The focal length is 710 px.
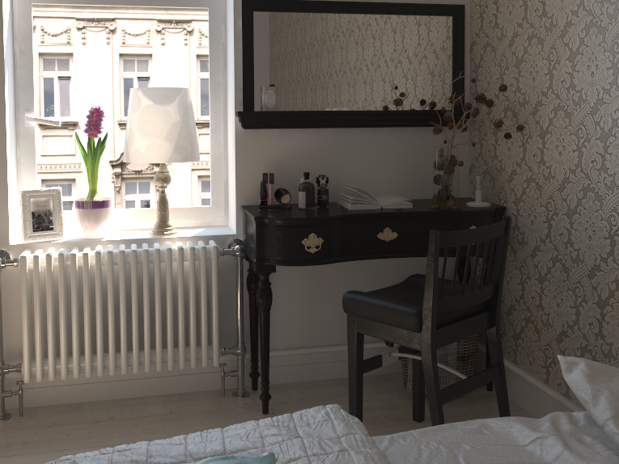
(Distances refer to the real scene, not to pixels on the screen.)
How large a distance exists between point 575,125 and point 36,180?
228 centimetres

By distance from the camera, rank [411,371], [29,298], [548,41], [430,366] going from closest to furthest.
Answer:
1. [430,366]
2. [548,41]
3. [29,298]
4. [411,371]

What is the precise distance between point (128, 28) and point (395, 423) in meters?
2.06

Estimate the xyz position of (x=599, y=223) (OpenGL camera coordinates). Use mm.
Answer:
(1003, 32, -2508)

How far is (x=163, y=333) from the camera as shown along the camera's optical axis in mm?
3189

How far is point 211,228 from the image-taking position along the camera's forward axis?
11.0 feet

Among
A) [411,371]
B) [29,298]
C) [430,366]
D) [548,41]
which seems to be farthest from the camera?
[411,371]

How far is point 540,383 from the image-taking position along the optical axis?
293cm

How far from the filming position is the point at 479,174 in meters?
3.32

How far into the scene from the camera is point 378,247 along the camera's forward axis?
2968 mm

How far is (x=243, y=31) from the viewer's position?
3.04 meters

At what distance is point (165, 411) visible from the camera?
3.05m

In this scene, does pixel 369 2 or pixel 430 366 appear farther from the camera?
pixel 369 2

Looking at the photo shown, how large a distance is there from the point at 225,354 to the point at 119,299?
20.3 inches

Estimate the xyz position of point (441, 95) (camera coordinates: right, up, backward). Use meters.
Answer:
(0.62, 0.64, -3.32)

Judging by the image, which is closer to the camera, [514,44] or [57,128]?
[514,44]

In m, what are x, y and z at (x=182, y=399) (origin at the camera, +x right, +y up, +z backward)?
(-0.55, -0.72, -3.17)

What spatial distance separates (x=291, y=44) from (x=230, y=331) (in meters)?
1.31

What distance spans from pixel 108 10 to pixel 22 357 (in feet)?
5.13

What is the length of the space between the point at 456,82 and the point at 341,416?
6.85ft

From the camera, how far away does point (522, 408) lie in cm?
308

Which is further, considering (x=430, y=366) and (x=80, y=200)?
(x=80, y=200)

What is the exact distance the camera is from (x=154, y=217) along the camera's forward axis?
10.9ft
